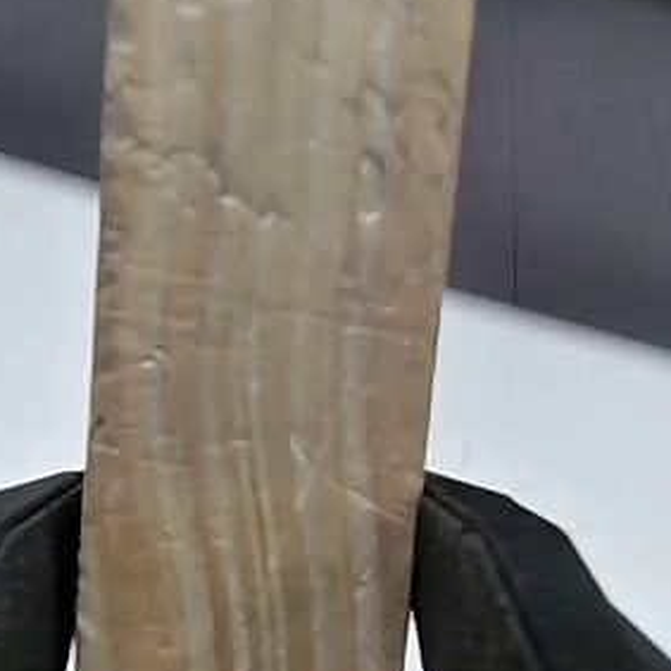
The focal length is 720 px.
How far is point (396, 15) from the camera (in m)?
0.083
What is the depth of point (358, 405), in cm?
8.6
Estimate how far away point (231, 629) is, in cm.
8.5
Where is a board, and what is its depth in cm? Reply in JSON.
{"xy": [291, 8], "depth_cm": 8.0}
